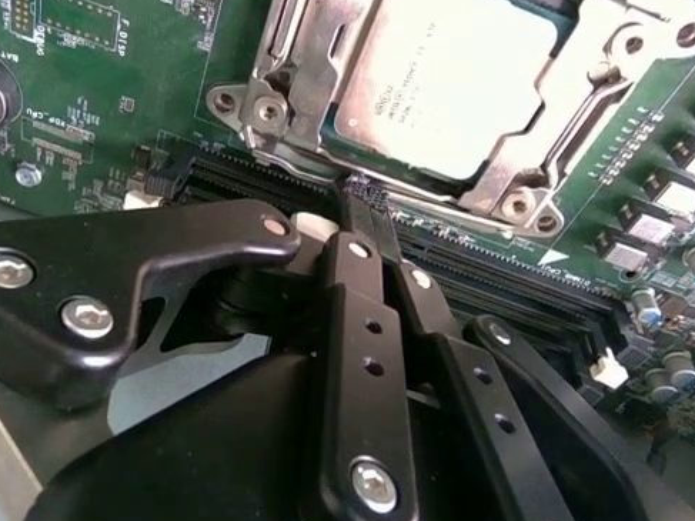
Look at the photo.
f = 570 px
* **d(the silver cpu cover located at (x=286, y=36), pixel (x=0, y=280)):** 3.4 inches
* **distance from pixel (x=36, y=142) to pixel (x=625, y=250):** 6.7 inches
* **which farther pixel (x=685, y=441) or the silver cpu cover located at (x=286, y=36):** Pixel (x=685, y=441)
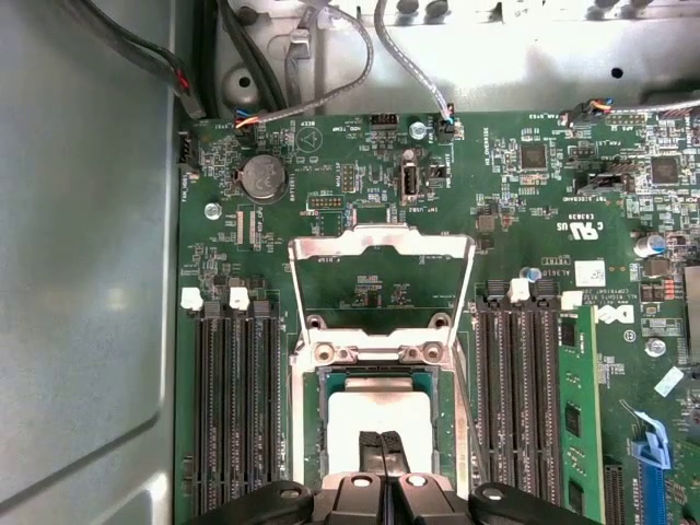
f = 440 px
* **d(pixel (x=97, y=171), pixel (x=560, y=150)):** 7.4 inches
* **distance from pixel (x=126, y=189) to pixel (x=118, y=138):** 0.7 inches
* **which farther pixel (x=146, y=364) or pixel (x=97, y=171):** Pixel (x=146, y=364)
